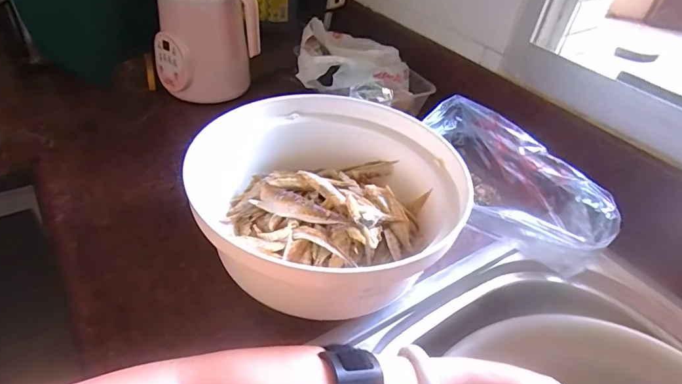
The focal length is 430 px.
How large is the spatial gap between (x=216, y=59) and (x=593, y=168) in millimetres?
503

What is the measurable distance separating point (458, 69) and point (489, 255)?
329 millimetres

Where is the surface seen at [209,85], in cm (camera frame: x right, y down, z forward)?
(-18.9, -15.2, 61.1)

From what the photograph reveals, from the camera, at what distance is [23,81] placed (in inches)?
25.45

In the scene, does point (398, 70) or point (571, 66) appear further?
point (398, 70)

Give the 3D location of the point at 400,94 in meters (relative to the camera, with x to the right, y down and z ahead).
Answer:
(0.084, -0.138, 0.614)

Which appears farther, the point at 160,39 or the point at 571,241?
the point at 160,39

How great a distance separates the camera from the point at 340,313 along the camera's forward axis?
0.353 m

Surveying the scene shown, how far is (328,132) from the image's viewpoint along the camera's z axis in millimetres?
464

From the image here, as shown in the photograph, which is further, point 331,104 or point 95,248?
point 331,104

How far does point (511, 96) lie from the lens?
0.600 m

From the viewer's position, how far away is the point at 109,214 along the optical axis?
1.432 feet

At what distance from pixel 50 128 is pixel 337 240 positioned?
0.430m

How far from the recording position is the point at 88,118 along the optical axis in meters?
0.568

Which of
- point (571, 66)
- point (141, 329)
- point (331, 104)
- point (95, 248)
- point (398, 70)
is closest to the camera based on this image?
point (141, 329)

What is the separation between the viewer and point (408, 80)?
66.0 cm

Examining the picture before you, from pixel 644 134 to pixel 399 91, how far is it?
0.978 feet

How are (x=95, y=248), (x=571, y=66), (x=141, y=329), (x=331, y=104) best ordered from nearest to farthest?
(x=141, y=329)
(x=95, y=248)
(x=331, y=104)
(x=571, y=66)

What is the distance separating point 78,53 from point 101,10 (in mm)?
124

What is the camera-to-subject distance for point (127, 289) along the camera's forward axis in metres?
0.370

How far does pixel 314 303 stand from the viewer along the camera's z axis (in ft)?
1.069

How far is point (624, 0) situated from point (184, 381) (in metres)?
1.168

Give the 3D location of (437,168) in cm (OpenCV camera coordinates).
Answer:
(9.5, -2.3, 42.8)
